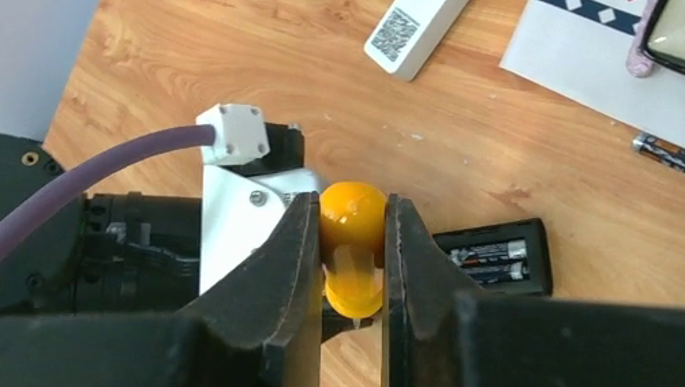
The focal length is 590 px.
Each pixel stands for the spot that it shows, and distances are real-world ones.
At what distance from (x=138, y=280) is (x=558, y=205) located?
20.3cm

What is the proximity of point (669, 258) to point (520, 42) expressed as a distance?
0.13 meters

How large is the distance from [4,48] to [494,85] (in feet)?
2.07

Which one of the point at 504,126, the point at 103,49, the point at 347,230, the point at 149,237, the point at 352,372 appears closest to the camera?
the point at 347,230

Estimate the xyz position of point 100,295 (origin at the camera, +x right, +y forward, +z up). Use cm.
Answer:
(-10.0, 24.7, -4.2)

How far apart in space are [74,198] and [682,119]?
25.1cm

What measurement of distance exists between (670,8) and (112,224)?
263 millimetres

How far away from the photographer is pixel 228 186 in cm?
20.4

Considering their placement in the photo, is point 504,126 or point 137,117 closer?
point 504,126

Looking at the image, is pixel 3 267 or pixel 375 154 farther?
pixel 375 154

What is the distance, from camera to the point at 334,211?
0.425 feet

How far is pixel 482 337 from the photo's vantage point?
3.5cm

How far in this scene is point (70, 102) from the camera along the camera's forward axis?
697 mm

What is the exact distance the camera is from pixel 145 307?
25.3 cm

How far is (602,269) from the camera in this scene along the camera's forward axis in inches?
10.94

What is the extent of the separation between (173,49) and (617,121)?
0.42 metres

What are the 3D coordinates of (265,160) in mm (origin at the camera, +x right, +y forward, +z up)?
(-27, 204, 12)

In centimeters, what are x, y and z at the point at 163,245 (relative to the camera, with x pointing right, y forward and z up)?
(-7.8, 25.8, -2.2)

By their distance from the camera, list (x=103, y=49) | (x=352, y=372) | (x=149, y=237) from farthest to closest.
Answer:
(x=103, y=49) > (x=352, y=372) > (x=149, y=237)

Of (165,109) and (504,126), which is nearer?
(504,126)

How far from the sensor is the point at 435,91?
0.35 meters

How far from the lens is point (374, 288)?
0.459ft

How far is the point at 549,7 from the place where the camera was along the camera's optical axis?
302 mm
